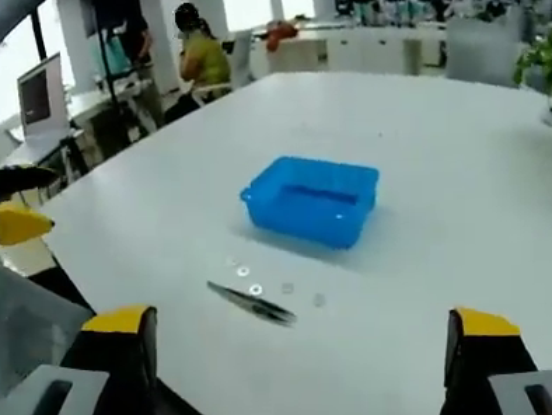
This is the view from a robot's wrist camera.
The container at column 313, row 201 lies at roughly 39.0 centimeters from the camera.
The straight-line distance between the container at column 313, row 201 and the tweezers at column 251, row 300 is 15.4 centimeters.
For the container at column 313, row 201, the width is 17.0 centimeters.
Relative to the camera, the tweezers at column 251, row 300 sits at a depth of 29.5 centimeters.
